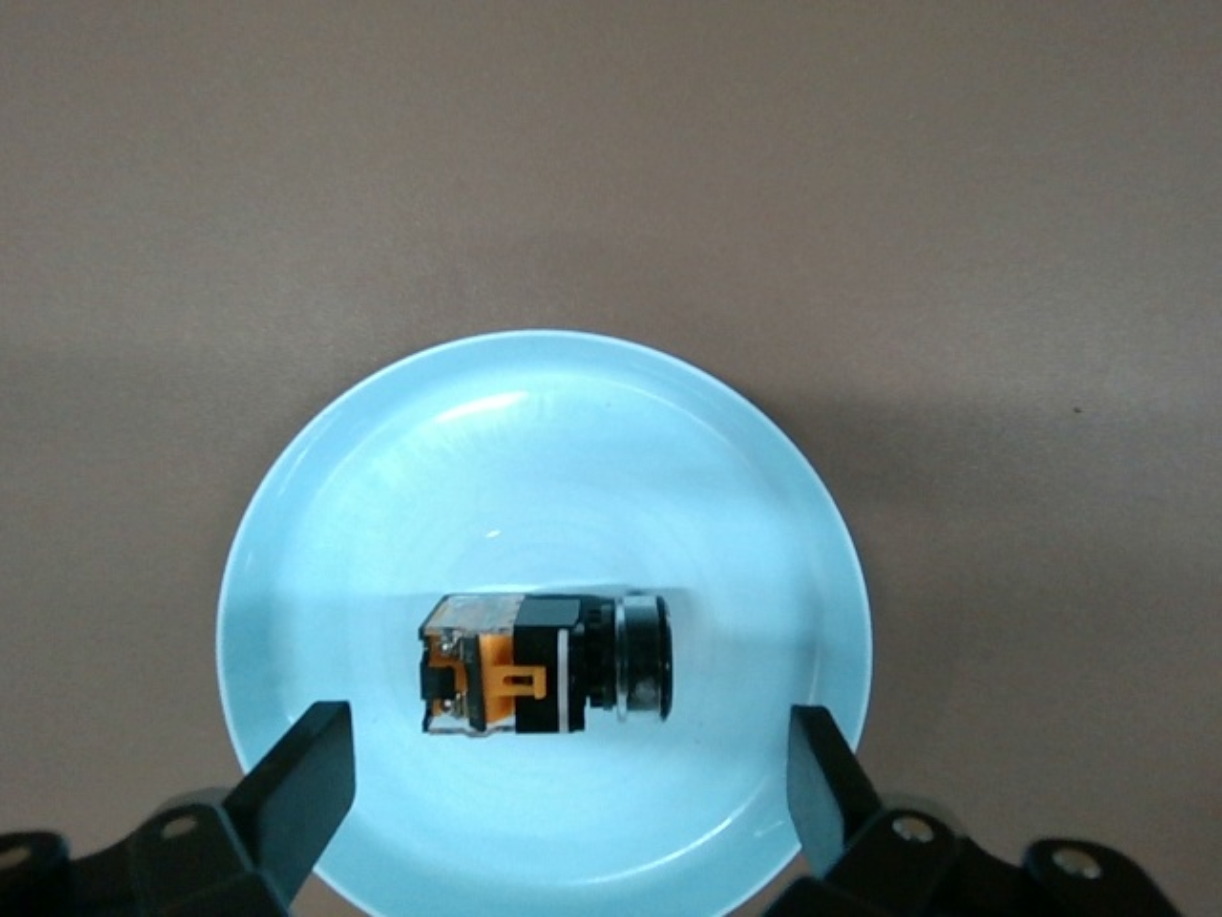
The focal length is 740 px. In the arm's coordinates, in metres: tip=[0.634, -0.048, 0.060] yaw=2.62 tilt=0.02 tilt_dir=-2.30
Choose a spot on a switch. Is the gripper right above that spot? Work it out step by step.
Switch: pixel (543, 667)
Where the gripper would land: (577, 697)
Offset right in the picture ≈ -0.009 m
Offset up in the picture ≈ 0.008 m
Picture right, in the arm's axes = (cos(yaw), sin(yaw)) = (cos(2.62), sin(2.62)) = (-0.867, 0.498)
Picture up, in the arm's axes = (-sin(yaw), cos(yaw)) = (-0.498, -0.867)
Move = offset right × picture right + offset up × picture up = -0.009 × (-0.867, 0.498) + 0.008 × (-0.498, -0.867) = (0.004, -0.011) m
Target = tip + move = (0.634, -0.048) + (0.004, -0.011) = (0.638, -0.059) m
Distance to move = √(0.004² + (-0.011)²) = 0.012 m
Lined up (within 0.02 m)? 0.012 < 0.02, so yes
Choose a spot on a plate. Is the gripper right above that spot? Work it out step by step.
Plate: pixel (573, 442)
Where the gripper would land: (577, 697)
Offset right in the picture ≈ -0.001 m
Offset up in the picture ≈ 0.066 m
Picture right, in the arm's axes = (cos(yaw), sin(yaw)) = (cos(2.62), sin(2.62)) = (-0.867, 0.498)
Picture up, in the arm's axes = (-sin(yaw), cos(yaw)) = (-0.498, -0.867)
Move = offset right × picture right + offset up × picture up = -0.001 × (-0.867, 0.498) + 0.066 × (-0.498, -0.867) = (-0.032, -0.058) m
Target = tip + move = (0.634, -0.048) + (-0.032, -0.058) = (0.602, -0.106) m
Distance to move = √((-0.032)² + (-0.058)²) = 0.066 m
Lined up (within 0.02 m)? 0.066 ≥ 0.02, so no
